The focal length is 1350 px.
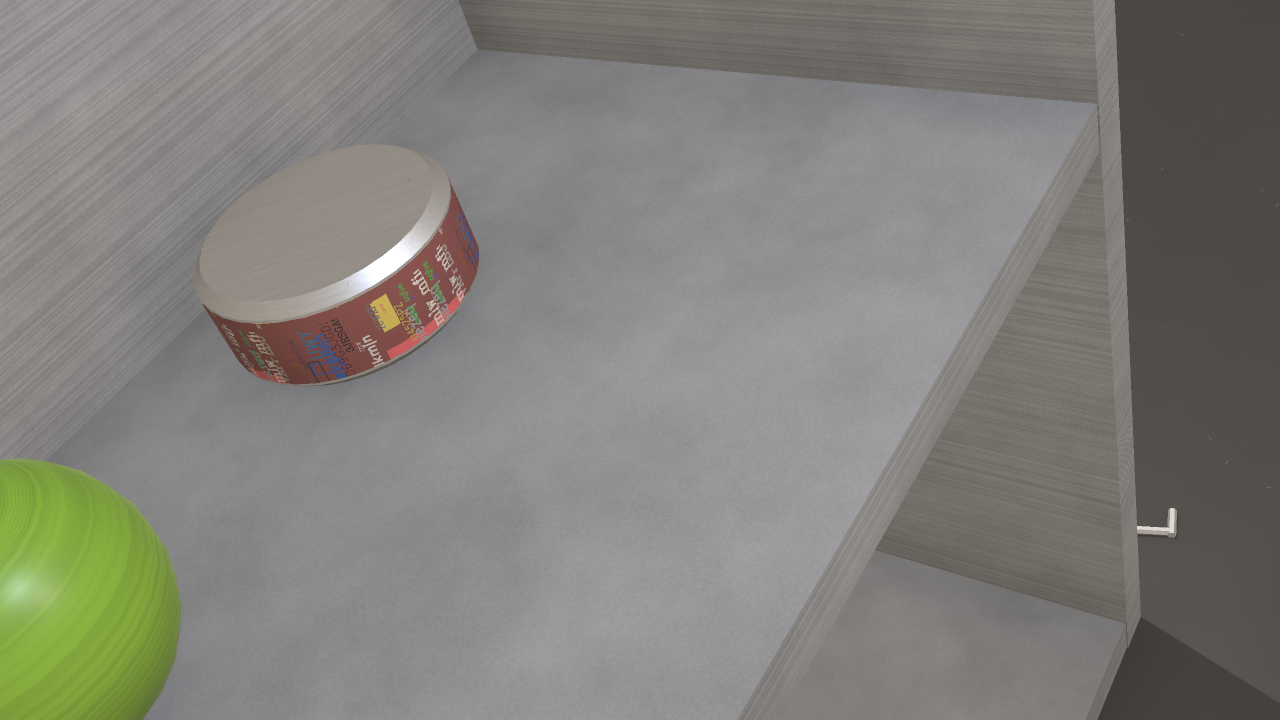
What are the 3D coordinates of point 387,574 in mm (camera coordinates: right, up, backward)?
(-65, -55, -349)

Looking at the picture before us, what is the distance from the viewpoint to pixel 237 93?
458 millimetres

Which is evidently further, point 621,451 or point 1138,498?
point 1138,498

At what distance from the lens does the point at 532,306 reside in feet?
1.364

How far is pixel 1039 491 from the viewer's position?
556mm

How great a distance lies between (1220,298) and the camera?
2.415 feet

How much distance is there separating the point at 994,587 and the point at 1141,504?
0.304 ft

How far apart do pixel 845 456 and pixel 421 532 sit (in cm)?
11.3

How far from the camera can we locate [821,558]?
316 mm

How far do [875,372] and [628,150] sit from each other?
149mm

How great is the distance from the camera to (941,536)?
24.22 inches

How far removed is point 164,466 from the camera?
407 millimetres

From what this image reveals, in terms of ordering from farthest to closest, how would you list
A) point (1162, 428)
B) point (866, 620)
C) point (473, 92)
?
point (1162, 428) > point (866, 620) > point (473, 92)

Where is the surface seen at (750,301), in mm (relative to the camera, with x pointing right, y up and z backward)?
(32, 17, -390)

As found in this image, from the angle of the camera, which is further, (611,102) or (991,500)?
(991,500)

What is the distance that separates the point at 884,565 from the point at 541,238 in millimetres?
287

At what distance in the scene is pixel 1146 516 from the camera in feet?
2.121
